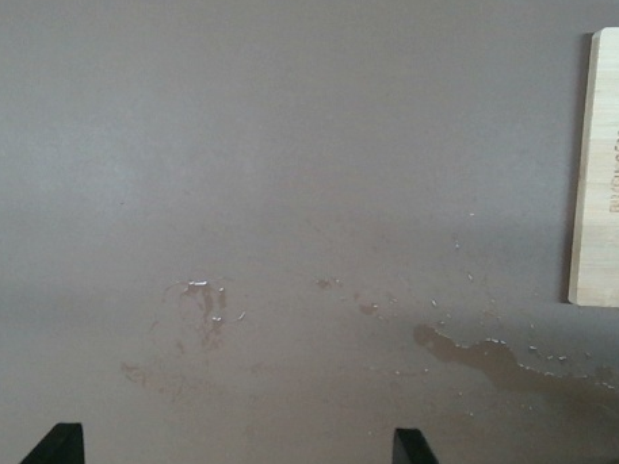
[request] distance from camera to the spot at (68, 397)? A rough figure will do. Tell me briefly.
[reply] The depth is 51 cm.
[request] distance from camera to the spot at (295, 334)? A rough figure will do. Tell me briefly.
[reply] The depth is 50 cm.
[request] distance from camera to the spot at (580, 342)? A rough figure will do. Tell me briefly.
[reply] The depth is 50 cm.
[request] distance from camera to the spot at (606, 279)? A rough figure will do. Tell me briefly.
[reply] The depth is 49 cm.
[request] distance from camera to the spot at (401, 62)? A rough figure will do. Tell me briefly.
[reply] The depth is 49 cm.
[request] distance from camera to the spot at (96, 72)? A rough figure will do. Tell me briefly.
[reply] The depth is 49 cm.
